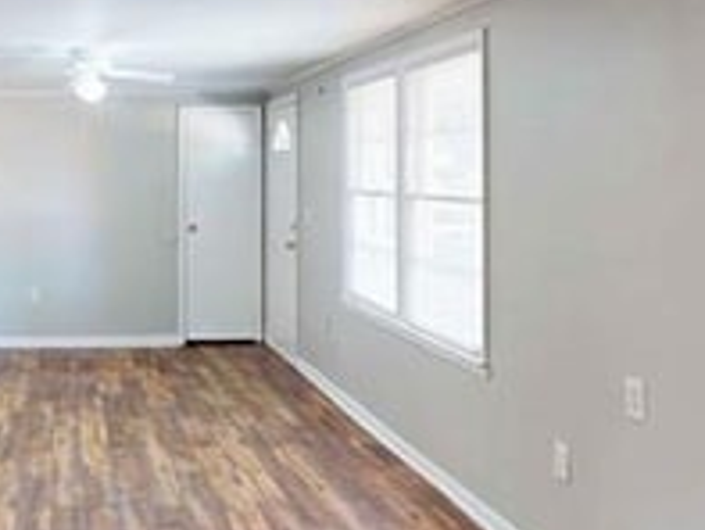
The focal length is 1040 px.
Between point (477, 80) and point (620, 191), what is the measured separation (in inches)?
52.4

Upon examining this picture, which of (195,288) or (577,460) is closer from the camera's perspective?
(577,460)

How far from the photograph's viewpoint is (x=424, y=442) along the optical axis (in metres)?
5.35

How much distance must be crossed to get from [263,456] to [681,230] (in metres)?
2.83

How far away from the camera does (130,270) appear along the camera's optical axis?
28.2 feet

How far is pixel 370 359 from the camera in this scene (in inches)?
245

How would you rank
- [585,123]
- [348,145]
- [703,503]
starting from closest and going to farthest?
[703,503] → [585,123] → [348,145]

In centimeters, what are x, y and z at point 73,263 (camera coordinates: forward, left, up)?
(843, 232, 0)

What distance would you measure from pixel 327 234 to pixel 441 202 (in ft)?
6.59

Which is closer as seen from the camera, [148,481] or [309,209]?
[148,481]

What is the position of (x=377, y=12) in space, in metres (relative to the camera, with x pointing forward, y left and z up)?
(4.73, -0.09, 1.13)

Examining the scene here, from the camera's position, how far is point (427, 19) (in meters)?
5.02

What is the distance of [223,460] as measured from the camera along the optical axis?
539cm

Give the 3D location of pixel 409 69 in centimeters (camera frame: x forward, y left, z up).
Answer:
(548, -26, 100)

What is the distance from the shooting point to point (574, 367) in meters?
3.92

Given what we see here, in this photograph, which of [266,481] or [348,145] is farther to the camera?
[348,145]

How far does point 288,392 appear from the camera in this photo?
714 cm

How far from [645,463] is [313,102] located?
4408mm

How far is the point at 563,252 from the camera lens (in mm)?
3984

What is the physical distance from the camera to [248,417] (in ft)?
20.9

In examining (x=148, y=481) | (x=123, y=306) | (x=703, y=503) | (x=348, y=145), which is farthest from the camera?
(x=123, y=306)

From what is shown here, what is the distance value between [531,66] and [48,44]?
2522mm

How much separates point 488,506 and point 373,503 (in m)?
0.51
